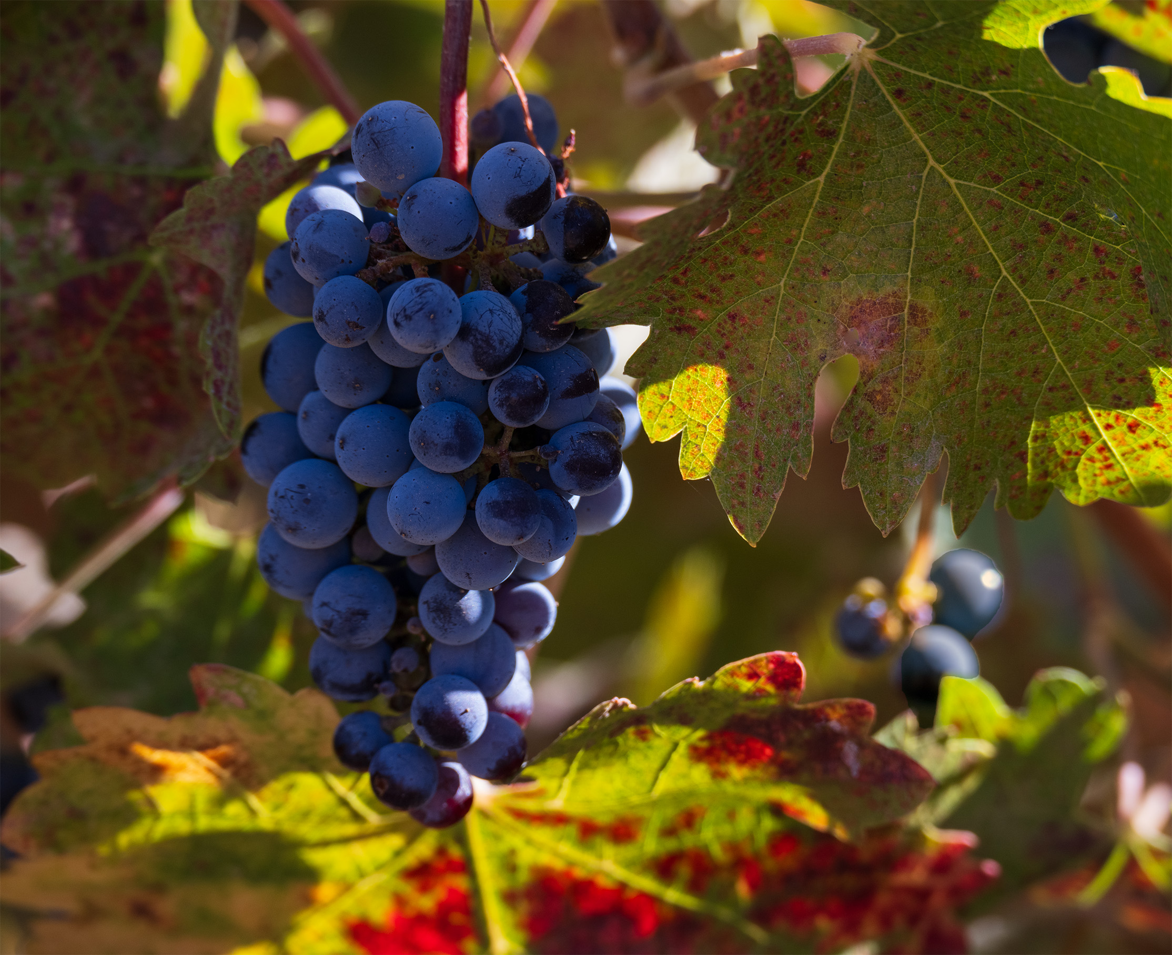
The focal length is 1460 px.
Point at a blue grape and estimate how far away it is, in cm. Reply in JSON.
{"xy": [396, 145], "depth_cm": 23.7}
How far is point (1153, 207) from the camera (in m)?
0.260
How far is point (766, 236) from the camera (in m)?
0.257
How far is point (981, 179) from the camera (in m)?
0.260
